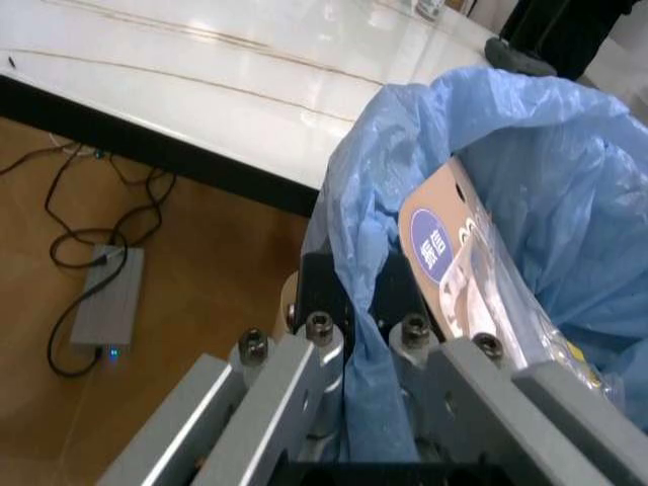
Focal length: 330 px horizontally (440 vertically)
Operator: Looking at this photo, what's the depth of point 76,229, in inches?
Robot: About 40.0 in.
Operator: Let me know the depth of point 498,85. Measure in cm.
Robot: Somewhere near 16.5 cm.
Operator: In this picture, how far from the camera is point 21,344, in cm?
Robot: About 81.5 cm.
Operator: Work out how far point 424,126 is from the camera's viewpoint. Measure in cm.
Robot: Looks like 16.1 cm.
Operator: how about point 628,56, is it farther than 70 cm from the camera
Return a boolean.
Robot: True
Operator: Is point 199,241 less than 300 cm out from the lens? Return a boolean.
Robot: True
